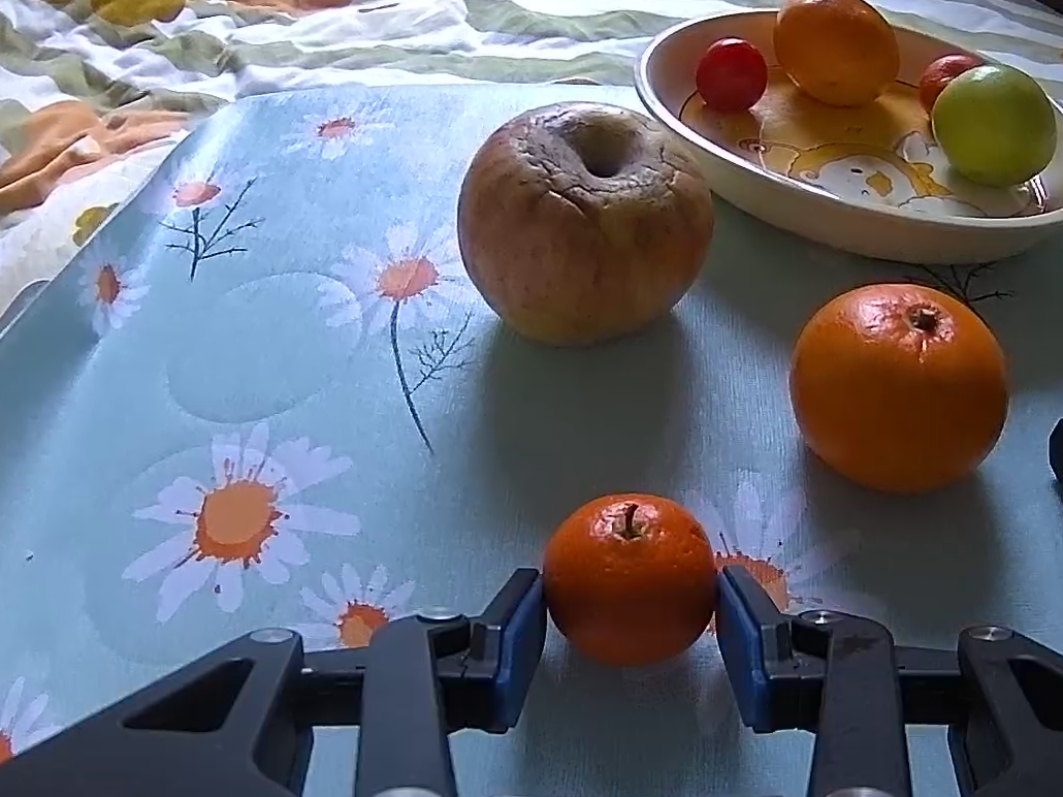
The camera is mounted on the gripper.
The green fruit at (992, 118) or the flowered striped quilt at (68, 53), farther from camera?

flowered striped quilt

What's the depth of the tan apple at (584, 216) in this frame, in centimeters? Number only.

18.6

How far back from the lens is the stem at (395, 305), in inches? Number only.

9.6

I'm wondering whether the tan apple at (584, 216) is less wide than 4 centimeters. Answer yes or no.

No

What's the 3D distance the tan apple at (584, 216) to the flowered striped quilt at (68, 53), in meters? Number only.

1.059

